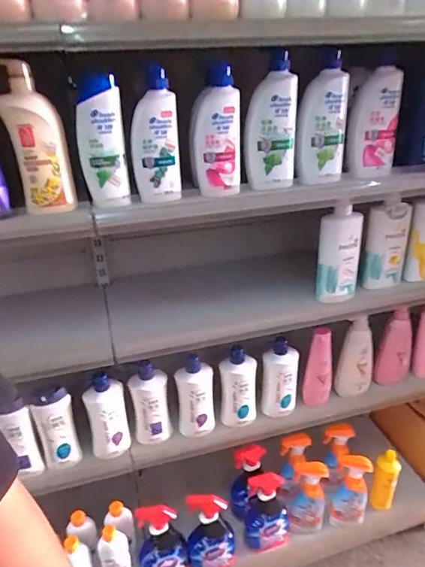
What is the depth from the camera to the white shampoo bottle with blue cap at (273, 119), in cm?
79.8
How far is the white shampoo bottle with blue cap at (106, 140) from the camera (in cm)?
71.6
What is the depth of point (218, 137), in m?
0.74
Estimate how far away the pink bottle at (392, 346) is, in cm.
125.2
